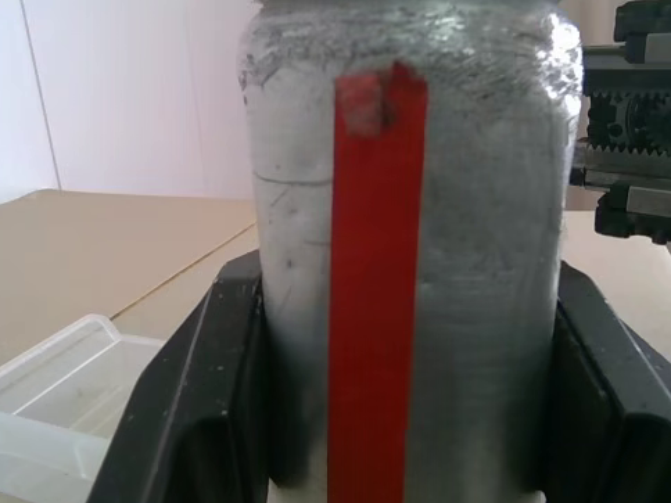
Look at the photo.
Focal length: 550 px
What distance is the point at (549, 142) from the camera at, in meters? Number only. 0.059
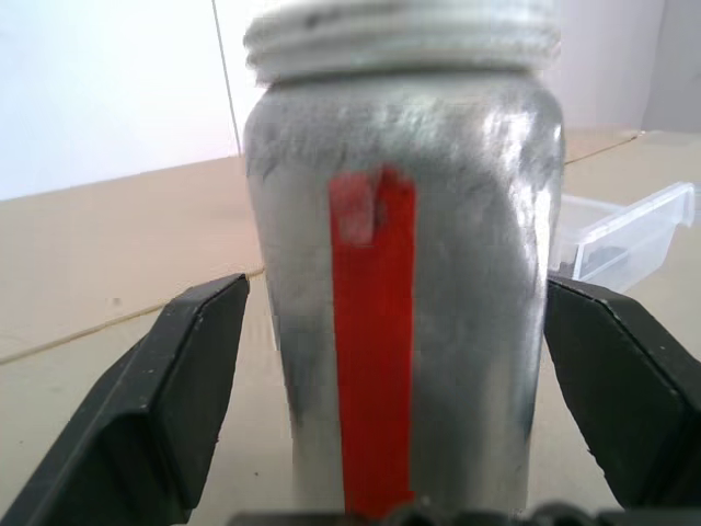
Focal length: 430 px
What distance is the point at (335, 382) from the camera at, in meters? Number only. 0.068
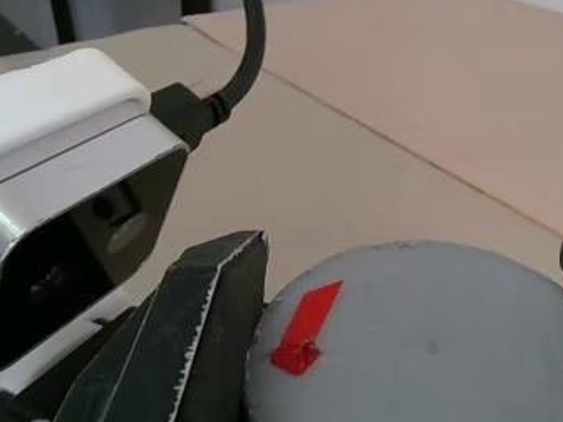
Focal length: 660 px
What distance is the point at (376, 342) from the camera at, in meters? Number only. 0.081
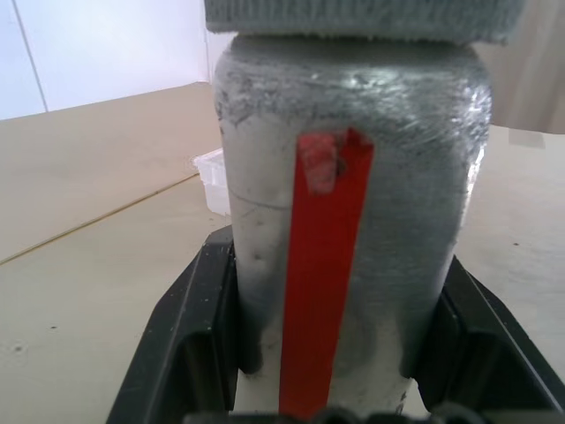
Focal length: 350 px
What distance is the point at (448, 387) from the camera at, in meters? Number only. 0.064
